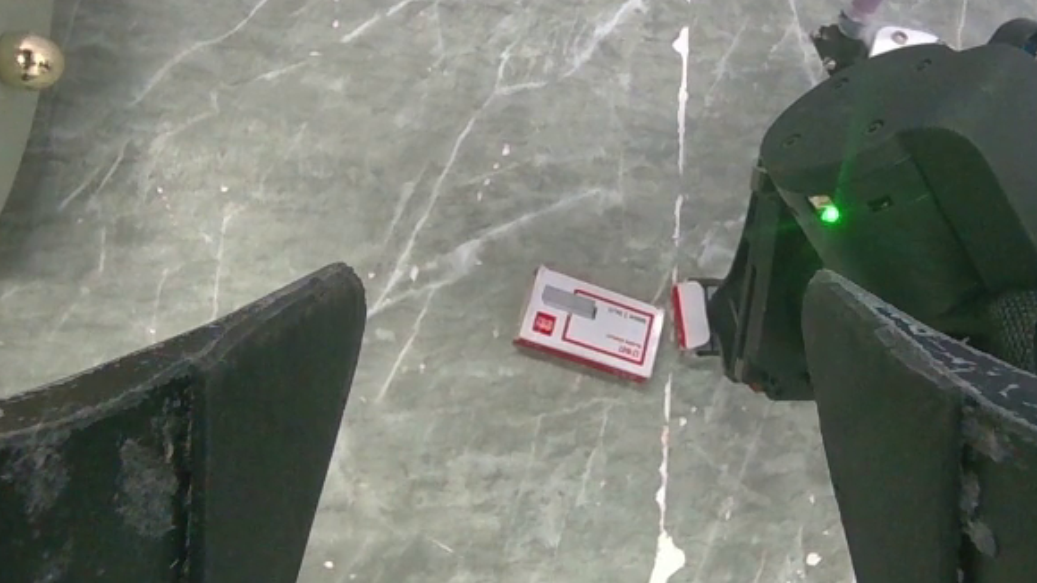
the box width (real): 1.5 inches
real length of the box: 2.8 inches
